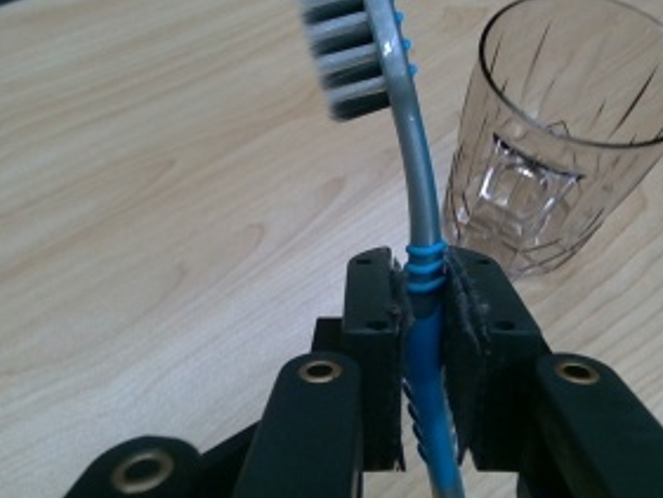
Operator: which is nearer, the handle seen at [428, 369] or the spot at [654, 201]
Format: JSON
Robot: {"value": "handle seen at [428, 369]"}
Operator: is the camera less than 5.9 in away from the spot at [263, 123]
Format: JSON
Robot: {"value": false}
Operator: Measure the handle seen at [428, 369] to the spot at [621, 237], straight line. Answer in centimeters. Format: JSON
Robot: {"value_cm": 20.7}
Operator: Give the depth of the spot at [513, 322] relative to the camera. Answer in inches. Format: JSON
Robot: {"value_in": 2.9}
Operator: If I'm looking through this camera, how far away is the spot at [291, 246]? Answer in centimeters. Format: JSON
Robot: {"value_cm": 25.3}
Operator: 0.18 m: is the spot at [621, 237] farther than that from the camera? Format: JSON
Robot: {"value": true}
